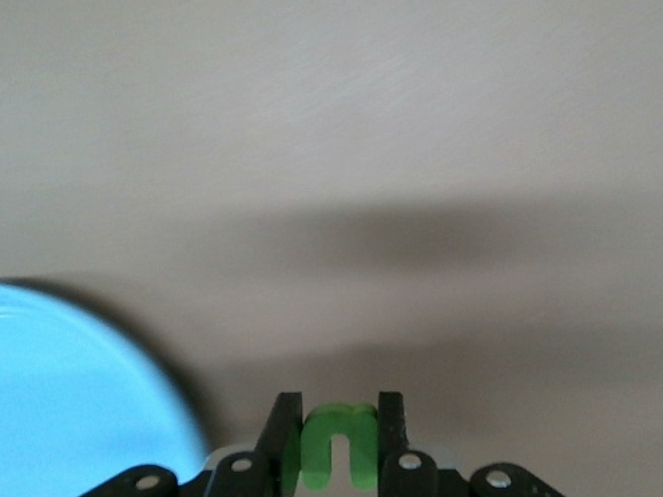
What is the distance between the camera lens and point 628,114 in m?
0.204

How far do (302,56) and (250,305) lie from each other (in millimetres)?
111

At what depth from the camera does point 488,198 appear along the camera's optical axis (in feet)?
0.712

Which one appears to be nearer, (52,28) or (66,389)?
(52,28)

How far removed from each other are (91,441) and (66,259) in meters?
0.086

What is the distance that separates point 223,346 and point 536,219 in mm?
150

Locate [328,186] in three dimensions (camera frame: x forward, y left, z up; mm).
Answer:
(224, 1, 27)

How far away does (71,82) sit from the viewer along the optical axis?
0.229 metres

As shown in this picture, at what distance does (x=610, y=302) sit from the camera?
8.61 inches

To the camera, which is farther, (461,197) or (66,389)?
(66,389)

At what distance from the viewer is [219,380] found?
0.805 ft

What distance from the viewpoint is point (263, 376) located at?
243mm

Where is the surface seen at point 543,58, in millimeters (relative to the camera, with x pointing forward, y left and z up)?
(204, -87, 79)

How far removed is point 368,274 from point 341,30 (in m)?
0.105

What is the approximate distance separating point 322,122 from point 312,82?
17 millimetres

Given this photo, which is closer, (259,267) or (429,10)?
(429,10)

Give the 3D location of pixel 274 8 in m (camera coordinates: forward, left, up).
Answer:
(0.214, 0.024, 0.100)

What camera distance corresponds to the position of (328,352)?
0.779ft

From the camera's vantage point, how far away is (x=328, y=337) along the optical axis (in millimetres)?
236

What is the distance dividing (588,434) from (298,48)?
0.704ft

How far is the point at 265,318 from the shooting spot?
238 mm
